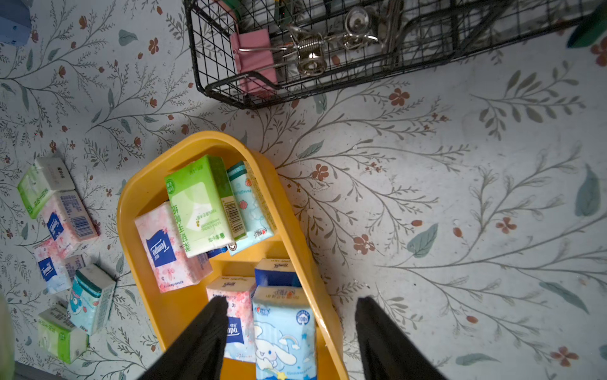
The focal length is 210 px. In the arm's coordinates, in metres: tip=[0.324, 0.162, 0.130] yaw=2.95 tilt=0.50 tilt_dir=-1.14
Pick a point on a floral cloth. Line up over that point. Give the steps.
Floral cloth: pixel (443, 170)
Going straight down, the gripper lands at: (333, 231)
Error right in the image ~ 0.094 m
Error up in the image ~ 0.058 m
Image right, in the arm's axes = (cos(yaw), sin(yaw)) = (cos(2.95), sin(2.95)) = (-0.982, 0.190)
Image up, in the arm's axes = (-sin(yaw), cos(yaw)) = (-0.190, -0.982)
Move = error right * image right + error up * image up = 0.094 * (-0.982, 0.190) + 0.058 * (-0.190, -0.982) = (-0.103, -0.039) m
Target = tip + move = (0.324, 0.162) + (-0.103, -0.039) = (0.221, 0.123) m
Distance to move = sqrt((-0.103)**2 + (-0.039)**2) = 0.110 m
Already lined up (within 0.02 m)? 0.110 >= 0.02, so no
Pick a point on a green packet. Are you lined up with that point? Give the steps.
Green packet: pixel (201, 197)
Going straight down, the gripper lands at: (333, 231)
Error right in the image ~ -0.106 m
Error up in the image ~ 0.036 m
Image right, in the arm's axes = (cos(yaw), sin(yaw)) = (cos(2.95), sin(2.95)) = (-0.982, 0.190)
Image up, in the arm's axes = (-sin(yaw), cos(yaw)) = (-0.190, -0.982)
Move = error right * image right + error up * image up = -0.106 * (-0.982, 0.190) + 0.036 * (-0.190, -0.982) = (0.097, -0.055) m
Target = tip + move = (0.324, 0.162) + (0.097, -0.055) = (0.421, 0.107) m
Distance to move = sqrt(0.097**2 + (-0.055)**2) = 0.112 m
Lined up (within 0.02 m)? 0.112 >= 0.02, so no
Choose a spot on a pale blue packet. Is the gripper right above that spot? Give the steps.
Pale blue packet: pixel (283, 315)
Going straight down, the gripper lands at: (333, 231)
Error right in the image ~ -0.031 m
Error up in the image ~ -0.051 m
Image right, in the arm's axes = (cos(yaw), sin(yaw)) = (cos(2.95), sin(2.95)) = (-0.982, 0.190)
Image up, in the arm's axes = (-sin(yaw), cos(yaw)) = (-0.190, -0.982)
Move = error right * image right + error up * image up = -0.031 * (-0.982, 0.190) + (-0.051) * (-0.190, -0.982) = (0.040, 0.044) m
Target = tip + move = (0.324, 0.162) + (0.040, 0.044) = (0.364, 0.206) m
Distance to move = sqrt(0.040**2 + 0.044**2) = 0.059 m
Lined up (within 0.02 m)? 0.059 >= 0.02, so no
